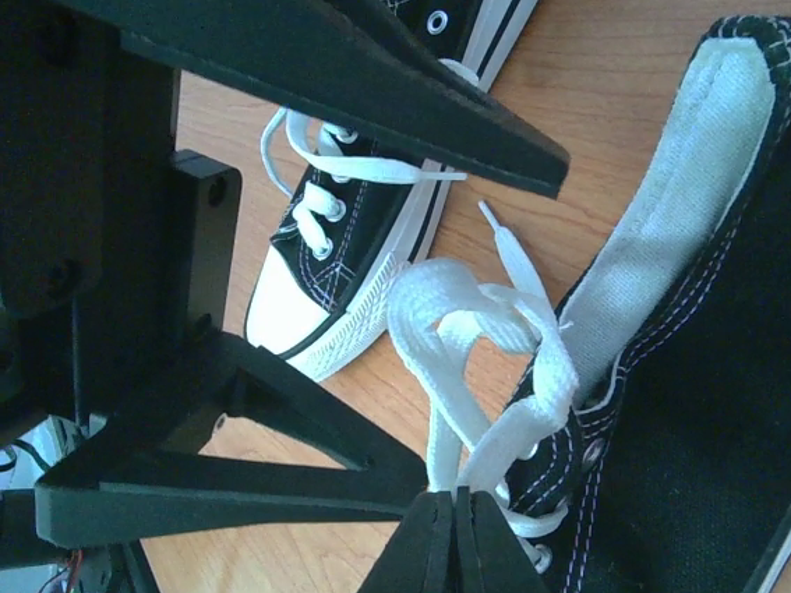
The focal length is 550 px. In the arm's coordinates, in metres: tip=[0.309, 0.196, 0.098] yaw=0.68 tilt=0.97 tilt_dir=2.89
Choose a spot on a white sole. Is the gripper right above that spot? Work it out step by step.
White sole: pixel (360, 327)
Where the gripper would land: (554, 512)
Gap right in the image ≈ -0.113 m
Gap up in the image ≈ 0.068 m
Image right, in the arm's axes = (cos(yaw), sin(yaw)) = (cos(0.68), sin(0.68)) = (0.778, 0.629)
Image up, in the arm's axes = (-sin(yaw), cos(yaw)) = (-0.629, 0.778)
Move = gap right * image right + gap up * image up = -0.113 * (0.778, 0.629) + 0.068 * (-0.629, 0.778) = (-0.131, -0.018) m
Target = tip + move = (0.309, 0.196) + (-0.131, -0.018) = (0.178, 0.178) m
Length of the move = sqrt((-0.131)^2 + (-0.018)^2) = 0.132 m
Lined up (within 0.02 m)? 0.132 >= 0.02, so no
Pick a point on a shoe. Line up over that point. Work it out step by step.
Shoe: pixel (702, 392)
Where the gripper would land: (554, 512)
Gap right in the image ≈ 0.027 m
Gap up in the image ≈ 0.026 m
Image right, in the arm's axes = (cos(yaw), sin(yaw)) = (cos(0.68), sin(0.68)) = (0.778, 0.629)
Image up, in the arm's axes = (-sin(yaw), cos(yaw)) = (-0.629, 0.778)
Move = gap right * image right + gap up * image up = 0.027 * (0.778, 0.629) + 0.026 * (-0.629, 0.778) = (0.005, 0.037) m
Target = tip + move = (0.309, 0.196) + (0.005, 0.037) = (0.314, 0.233) m
Length of the move = sqrt(0.005^2 + 0.037^2) = 0.037 m
Lined up before moving (within 0.02 m)? 0.037 >= 0.02, so no
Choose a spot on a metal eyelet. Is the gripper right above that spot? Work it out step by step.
Metal eyelet: pixel (438, 18)
Where the gripper would land: (554, 512)
Gap right in the image ≈ -0.051 m
Gap up in the image ≈ 0.177 m
Image right, in the arm's axes = (cos(yaw), sin(yaw)) = (cos(0.68), sin(0.68)) = (0.778, 0.629)
Image up, in the arm's axes = (-sin(yaw), cos(yaw)) = (-0.629, 0.778)
Move = gap right * image right + gap up * image up = -0.051 * (0.778, 0.629) + 0.177 * (-0.629, 0.778) = (-0.151, 0.106) m
Target = tip + move = (0.309, 0.196) + (-0.151, 0.106) = (0.158, 0.302) m
Length of the move = sqrt((-0.151)^2 + 0.106^2) = 0.184 m
Lined up (within 0.02 m)? 0.184 >= 0.02, so no
